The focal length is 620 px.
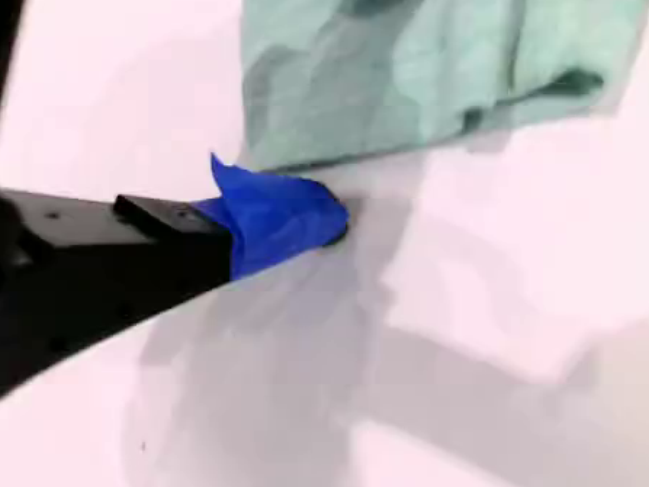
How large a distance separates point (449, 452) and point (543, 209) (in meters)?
0.04

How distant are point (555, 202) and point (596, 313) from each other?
0.71 inches

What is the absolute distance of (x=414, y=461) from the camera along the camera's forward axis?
98mm

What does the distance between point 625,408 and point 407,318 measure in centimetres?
3.5

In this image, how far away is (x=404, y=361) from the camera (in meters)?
0.10

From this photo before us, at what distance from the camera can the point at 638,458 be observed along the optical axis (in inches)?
2.99

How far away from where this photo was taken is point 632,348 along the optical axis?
0.255 ft

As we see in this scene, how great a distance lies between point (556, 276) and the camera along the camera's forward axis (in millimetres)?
85

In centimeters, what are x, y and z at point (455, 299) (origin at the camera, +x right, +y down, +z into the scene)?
(2.0, 1.0, 9.5)

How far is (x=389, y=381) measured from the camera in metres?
0.10

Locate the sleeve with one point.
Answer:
(460, 42)

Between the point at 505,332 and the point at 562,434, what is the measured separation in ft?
0.05

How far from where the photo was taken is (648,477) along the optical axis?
75 millimetres

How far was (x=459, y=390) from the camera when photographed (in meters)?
0.09

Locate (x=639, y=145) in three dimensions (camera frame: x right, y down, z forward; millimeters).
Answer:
(42, -14, 79)
